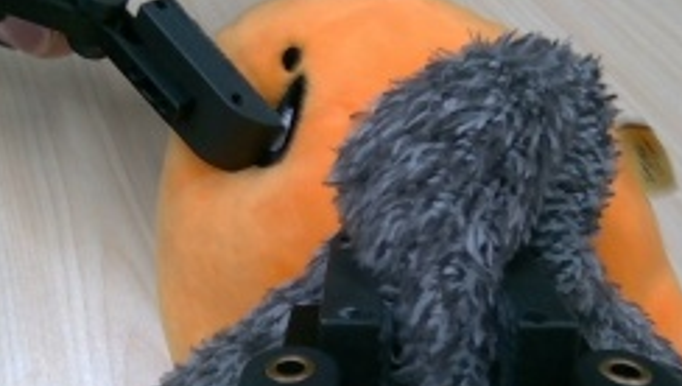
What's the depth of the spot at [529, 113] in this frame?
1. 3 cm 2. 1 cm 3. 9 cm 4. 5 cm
3.
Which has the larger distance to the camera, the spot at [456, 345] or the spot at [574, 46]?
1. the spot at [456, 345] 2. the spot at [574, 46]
2.
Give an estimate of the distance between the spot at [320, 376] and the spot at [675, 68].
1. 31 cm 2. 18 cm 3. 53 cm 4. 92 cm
1.
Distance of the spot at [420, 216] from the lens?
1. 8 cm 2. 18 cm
1.
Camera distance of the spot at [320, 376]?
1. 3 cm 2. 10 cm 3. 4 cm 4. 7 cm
4.
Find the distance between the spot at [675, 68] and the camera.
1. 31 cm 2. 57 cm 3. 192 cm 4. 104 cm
1.
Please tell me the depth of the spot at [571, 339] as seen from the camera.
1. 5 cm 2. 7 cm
2.
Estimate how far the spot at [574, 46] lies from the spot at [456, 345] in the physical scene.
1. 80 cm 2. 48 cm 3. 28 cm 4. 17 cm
3.
